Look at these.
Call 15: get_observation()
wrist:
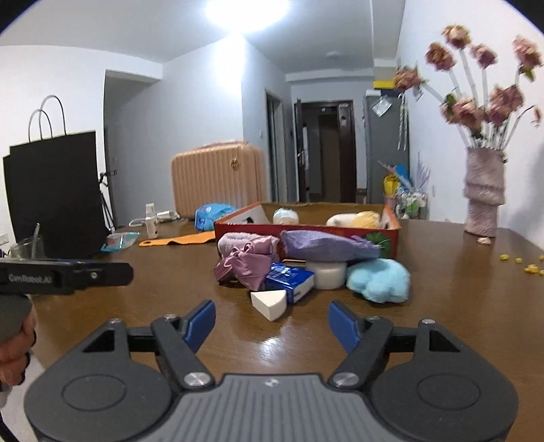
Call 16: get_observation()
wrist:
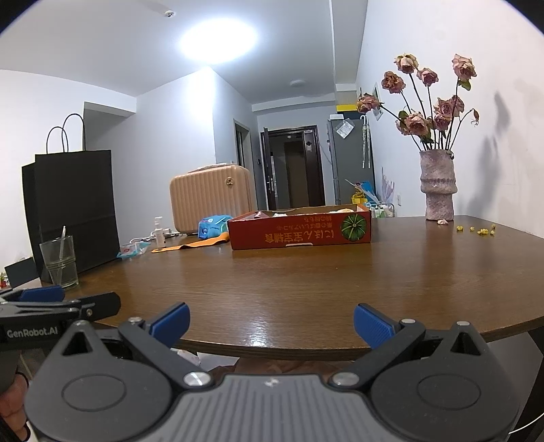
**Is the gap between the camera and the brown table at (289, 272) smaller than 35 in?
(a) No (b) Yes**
(b) Yes

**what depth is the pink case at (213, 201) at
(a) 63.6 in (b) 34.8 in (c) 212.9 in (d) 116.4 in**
(b) 34.8 in

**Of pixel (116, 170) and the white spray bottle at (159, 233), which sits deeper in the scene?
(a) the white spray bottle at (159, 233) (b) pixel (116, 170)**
(b) pixel (116, 170)

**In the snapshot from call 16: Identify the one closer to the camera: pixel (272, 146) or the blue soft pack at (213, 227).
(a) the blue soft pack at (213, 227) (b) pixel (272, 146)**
(a) the blue soft pack at (213, 227)

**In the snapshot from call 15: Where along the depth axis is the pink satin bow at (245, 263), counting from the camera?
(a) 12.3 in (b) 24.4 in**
(a) 12.3 in

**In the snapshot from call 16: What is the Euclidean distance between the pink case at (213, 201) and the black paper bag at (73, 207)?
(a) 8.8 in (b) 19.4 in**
(b) 19.4 in

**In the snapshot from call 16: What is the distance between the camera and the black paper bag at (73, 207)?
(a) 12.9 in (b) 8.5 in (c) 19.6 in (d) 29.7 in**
(c) 19.6 in

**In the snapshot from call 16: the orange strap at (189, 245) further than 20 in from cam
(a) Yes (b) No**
(a) Yes

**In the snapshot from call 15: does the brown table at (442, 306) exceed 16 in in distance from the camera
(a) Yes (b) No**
(b) No

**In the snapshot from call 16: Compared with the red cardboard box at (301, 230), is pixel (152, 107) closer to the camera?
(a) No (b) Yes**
(a) No

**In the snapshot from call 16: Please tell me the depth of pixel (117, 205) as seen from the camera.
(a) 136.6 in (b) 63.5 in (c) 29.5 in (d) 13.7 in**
(a) 136.6 in

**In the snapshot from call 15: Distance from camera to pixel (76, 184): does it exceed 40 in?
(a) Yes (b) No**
(b) No

